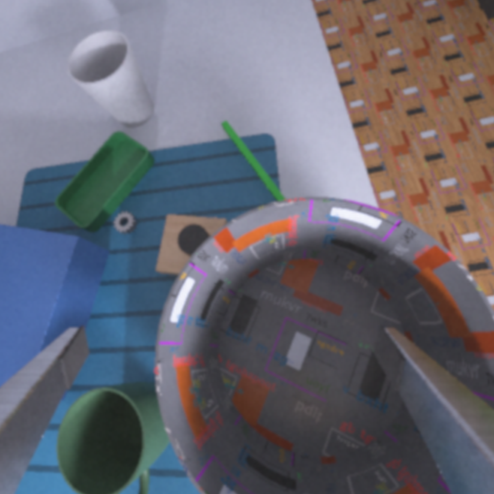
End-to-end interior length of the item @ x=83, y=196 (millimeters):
138 millimetres
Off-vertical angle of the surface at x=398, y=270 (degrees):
3 deg
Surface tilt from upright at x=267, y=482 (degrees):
3 deg
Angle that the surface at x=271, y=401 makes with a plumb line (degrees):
90 deg
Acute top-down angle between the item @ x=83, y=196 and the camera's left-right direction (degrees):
53 deg
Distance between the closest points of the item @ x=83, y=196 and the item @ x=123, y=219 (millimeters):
18 millimetres
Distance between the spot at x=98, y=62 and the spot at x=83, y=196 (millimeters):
195 millimetres
